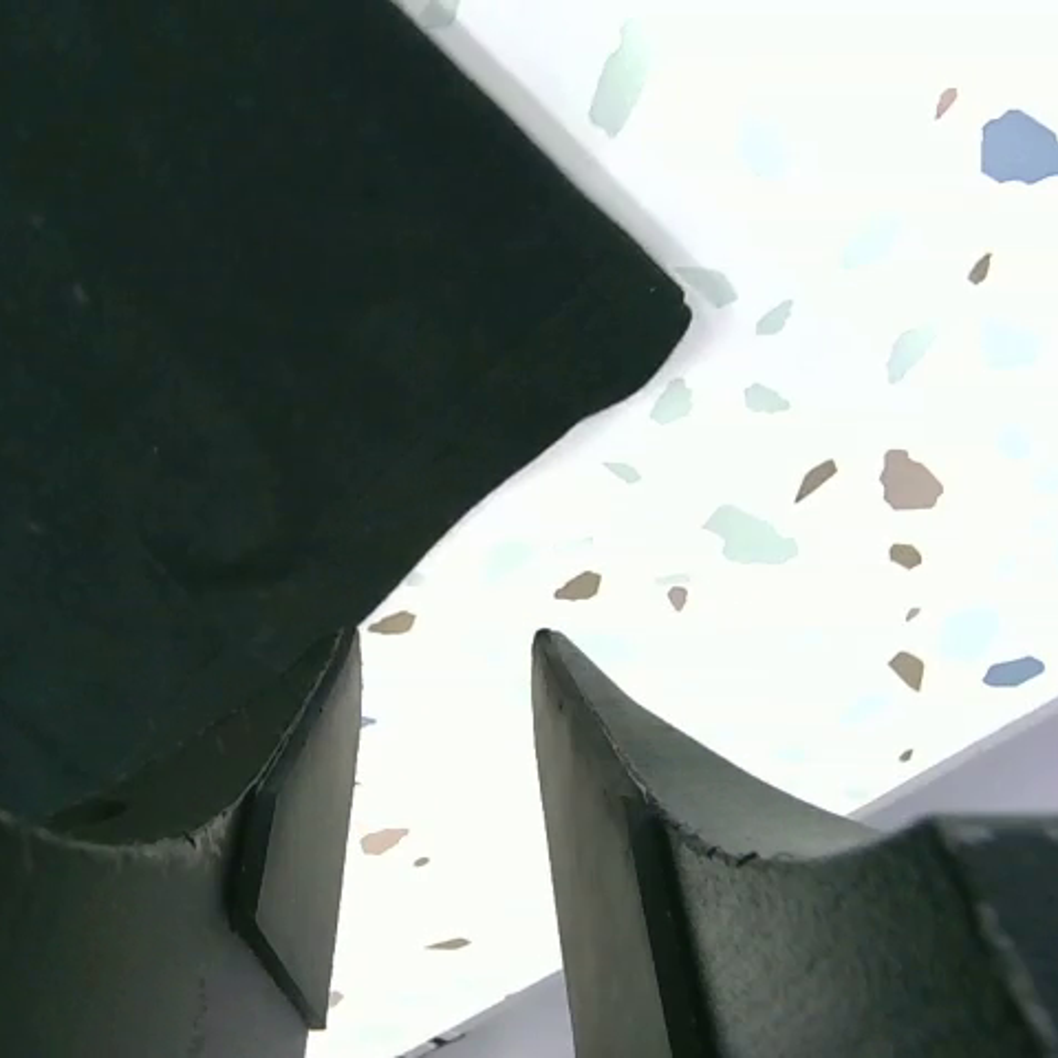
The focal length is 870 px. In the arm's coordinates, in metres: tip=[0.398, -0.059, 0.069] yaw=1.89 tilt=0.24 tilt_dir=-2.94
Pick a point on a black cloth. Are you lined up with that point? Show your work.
Black cloth: pixel (148, 318)
Where the gripper would land: (438, 472)
Error right in the picture ≈ -0.058 m
Error up in the picture ≈ 0.036 m
Picture right, in the arm's axes = (cos(yaw), sin(yaw)) = (cos(1.89), sin(1.89)) = (-0.314, 0.949)
Picture up, in the arm's axes = (-sin(yaw), cos(yaw)) = (-0.949, -0.314)
Move = error right · picture right + error up · picture up = -0.058 · (-0.314, 0.949) + 0.036 · (-0.949, -0.314) = (-0.016, -0.066) m
Target = tip + move = (0.398, -0.059) + (-0.016, -0.066) = (0.382, -0.125) m
Distance to move = √((-0.016)² + (-0.066)²) = 0.068 m
Lined up (within 0.02 m)? 0.068 ≥ 0.02, so no
